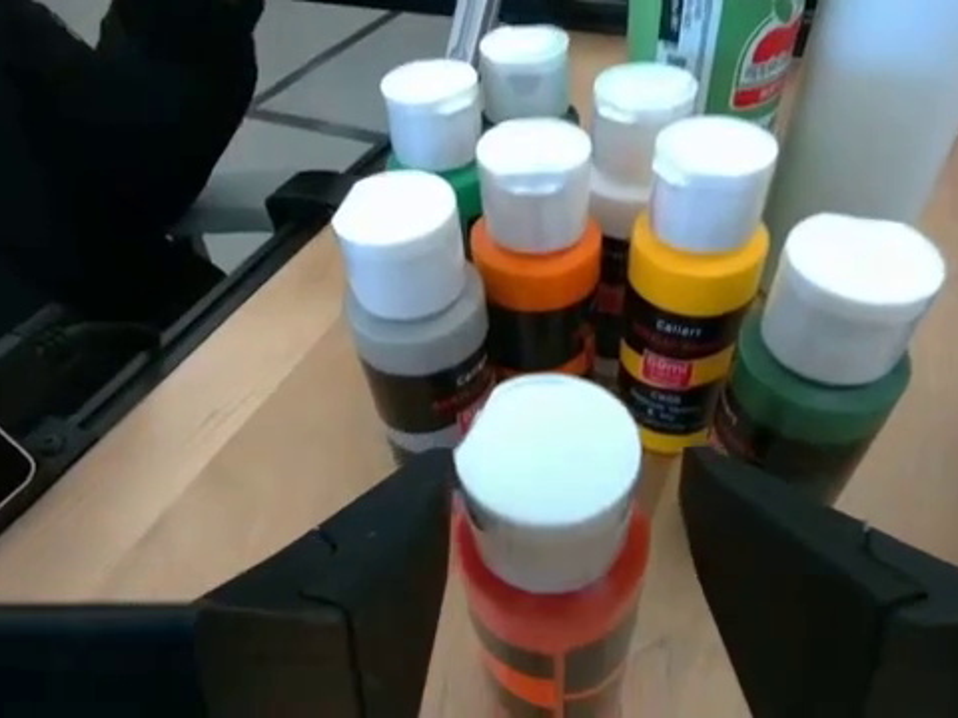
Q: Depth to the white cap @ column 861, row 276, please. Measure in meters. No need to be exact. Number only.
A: 0.11
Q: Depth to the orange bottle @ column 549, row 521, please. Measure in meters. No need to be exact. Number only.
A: 0.09
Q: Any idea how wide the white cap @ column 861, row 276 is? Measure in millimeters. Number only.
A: 26
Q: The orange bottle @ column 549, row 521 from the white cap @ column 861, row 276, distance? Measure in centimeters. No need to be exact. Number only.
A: 7
